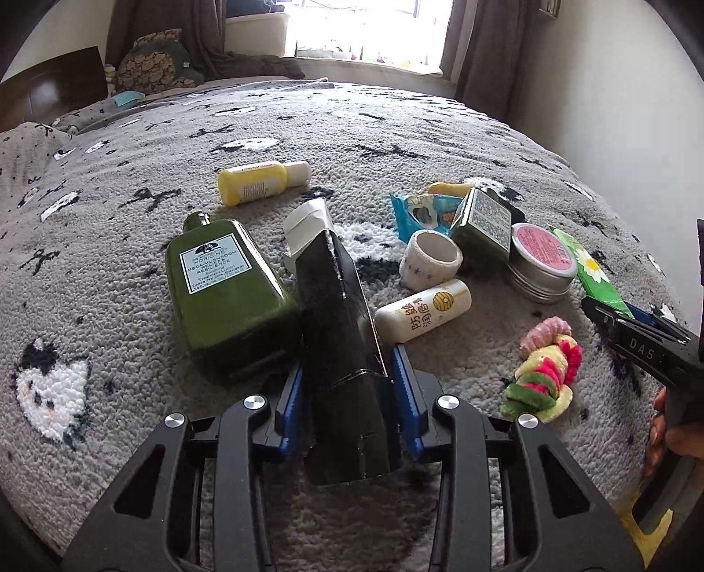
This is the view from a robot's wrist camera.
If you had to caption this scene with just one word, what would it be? Toiletries
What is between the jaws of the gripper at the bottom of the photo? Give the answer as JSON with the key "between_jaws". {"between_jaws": "a long black box"}
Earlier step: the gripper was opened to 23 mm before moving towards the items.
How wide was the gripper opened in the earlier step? It was opened to 23 mm.
depth of the dark green bottle seen at (224, 286) 10.0 cm
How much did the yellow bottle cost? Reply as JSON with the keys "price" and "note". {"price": null, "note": "The photo can't show what the yellow bottle cost."}
